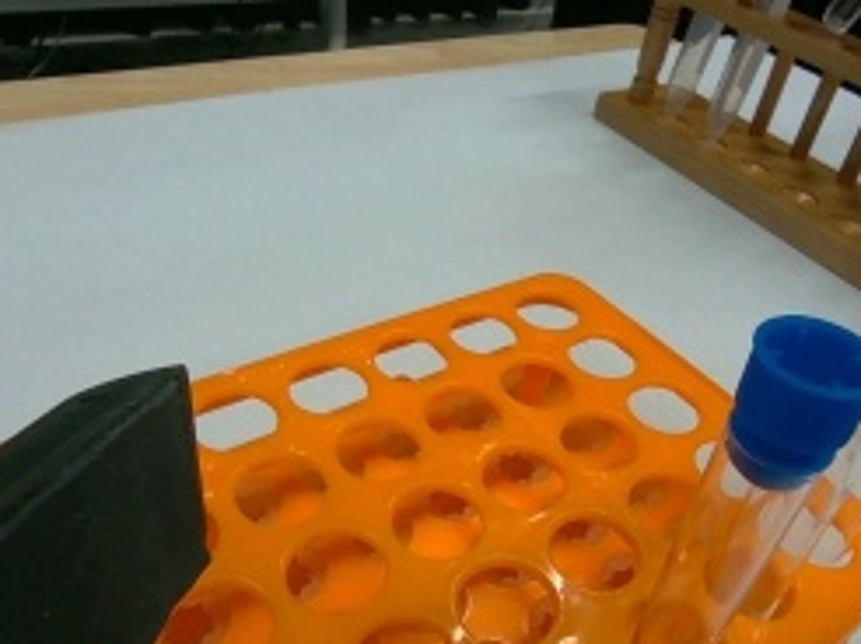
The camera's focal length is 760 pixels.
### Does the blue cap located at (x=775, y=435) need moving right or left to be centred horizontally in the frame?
left

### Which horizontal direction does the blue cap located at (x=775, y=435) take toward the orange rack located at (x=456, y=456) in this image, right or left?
left

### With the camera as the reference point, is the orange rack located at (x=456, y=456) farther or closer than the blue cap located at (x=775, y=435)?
farther

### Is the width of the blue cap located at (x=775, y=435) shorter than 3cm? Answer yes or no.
yes

